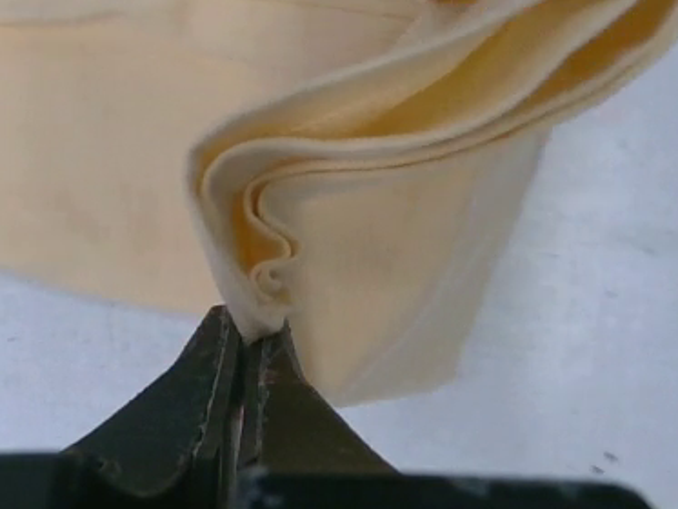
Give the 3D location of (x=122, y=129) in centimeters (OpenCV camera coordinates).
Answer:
(-8.5, -4.9, 27.5)

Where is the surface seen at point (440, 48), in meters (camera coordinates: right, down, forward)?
(0.021, -0.043, 0.150)

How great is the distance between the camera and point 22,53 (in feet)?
0.890

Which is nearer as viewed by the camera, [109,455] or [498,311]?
[109,455]

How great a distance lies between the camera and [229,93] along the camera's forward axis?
0.889 feet

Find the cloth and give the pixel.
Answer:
(255,280)

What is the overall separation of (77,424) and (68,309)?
50 mm

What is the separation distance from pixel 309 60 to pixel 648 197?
5.27 inches

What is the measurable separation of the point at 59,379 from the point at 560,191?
0.702 ft

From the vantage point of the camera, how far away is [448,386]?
285 mm

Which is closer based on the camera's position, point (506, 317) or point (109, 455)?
point (109, 455)

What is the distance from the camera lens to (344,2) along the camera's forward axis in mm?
262

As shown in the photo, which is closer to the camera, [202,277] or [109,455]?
[109,455]

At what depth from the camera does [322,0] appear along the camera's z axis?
26.3 cm

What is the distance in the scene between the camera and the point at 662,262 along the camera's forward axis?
27.5 centimetres

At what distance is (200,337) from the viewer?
0.410 ft

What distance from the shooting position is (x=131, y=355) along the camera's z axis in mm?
289

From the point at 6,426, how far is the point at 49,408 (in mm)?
22
